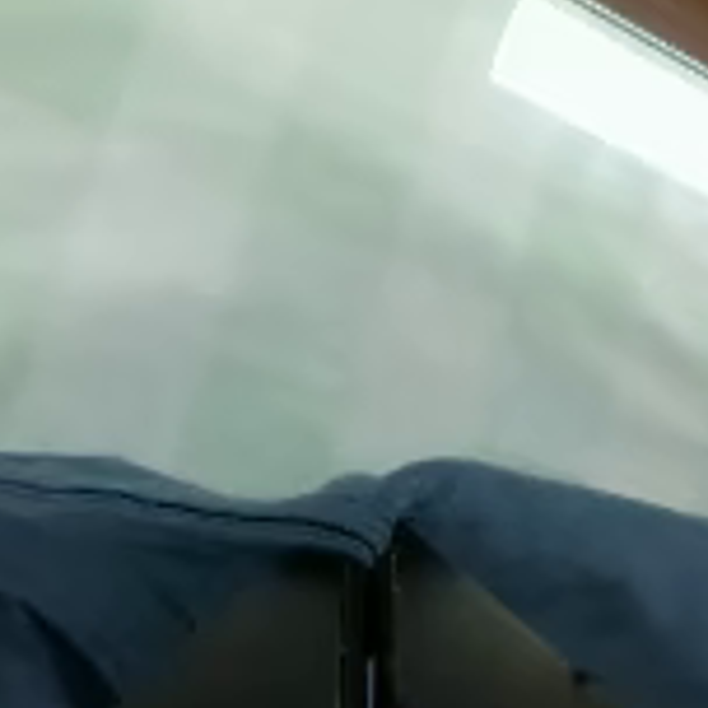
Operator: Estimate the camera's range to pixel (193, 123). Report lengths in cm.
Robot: 27.6
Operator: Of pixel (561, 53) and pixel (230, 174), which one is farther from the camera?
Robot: pixel (561, 53)
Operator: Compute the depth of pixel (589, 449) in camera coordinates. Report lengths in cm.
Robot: 31.2
